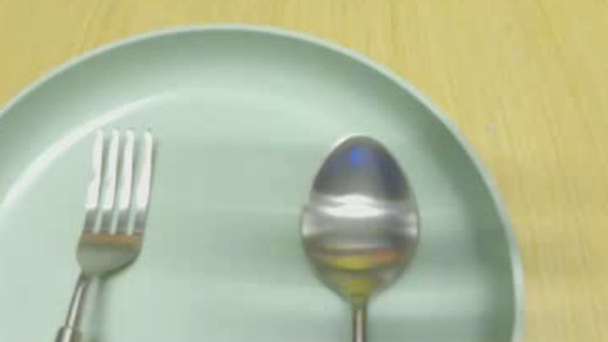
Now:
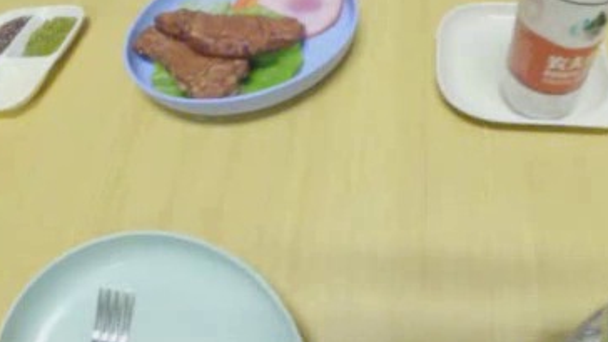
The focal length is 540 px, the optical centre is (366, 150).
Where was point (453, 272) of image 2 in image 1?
[603, 87]
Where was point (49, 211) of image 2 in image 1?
[13, 47]
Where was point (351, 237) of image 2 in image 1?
[467, 46]
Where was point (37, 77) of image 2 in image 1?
out of view
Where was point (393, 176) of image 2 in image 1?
out of view
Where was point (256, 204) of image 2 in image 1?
[326, 12]
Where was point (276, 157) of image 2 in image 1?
out of view
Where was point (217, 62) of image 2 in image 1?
out of view
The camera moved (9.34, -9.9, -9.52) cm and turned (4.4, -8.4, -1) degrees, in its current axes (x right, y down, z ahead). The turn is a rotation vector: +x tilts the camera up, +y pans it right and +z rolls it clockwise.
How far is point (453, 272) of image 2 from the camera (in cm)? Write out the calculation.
In image 1: (603, 87)
Lens distortion: too large to triangulate
Depth ~ 31.4 cm
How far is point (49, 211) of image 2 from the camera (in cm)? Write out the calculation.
In image 1: (13, 47)
Lens distortion: too large to triangulate
Depth ~ 35.8 cm
